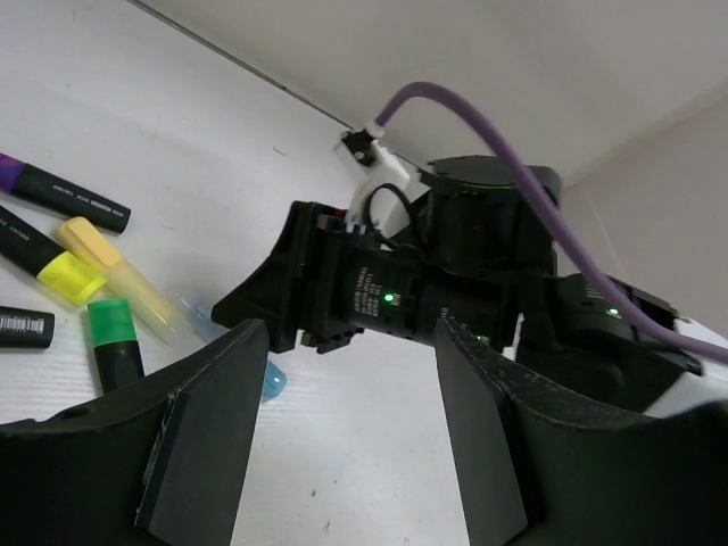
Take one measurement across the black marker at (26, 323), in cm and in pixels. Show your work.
Actual size ≈ 2.3 cm
Opposite edges: (26, 347), (27, 309)
Size in the image = √((27 − 26)² + (347 − 309)²) = 38 px
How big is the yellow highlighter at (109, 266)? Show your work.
Actual size ≈ 11.7 cm
Opposite edges: (65, 222), (184, 342)
Size in the image = √((184 − 65)² + (342 − 222)²) = 169 px
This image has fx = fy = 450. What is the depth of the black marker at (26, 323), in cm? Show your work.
Distance from the camera = focal length × actual size ÷ size in the image = 450 × 2.3 ÷ 38 = 27.2 cm
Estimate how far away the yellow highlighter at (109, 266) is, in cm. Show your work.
Distance from the camera = focal length × actual size ÷ size in the image = 450 × 11.7 ÷ 169 = 31.2 cm
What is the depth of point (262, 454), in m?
0.34
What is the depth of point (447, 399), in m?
0.13
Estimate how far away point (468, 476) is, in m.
0.10
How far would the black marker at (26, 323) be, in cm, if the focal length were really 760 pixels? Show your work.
Distance from the camera = focal length × actual size ÷ size in the image = 760 × 2.3 ÷ 38 = 46.0 cm
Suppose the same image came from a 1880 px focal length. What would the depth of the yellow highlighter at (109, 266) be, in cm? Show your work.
Distance from the camera = focal length × actual size ÷ size in the image = 1880 × 11.7 ÷ 169 = 130.2 cm
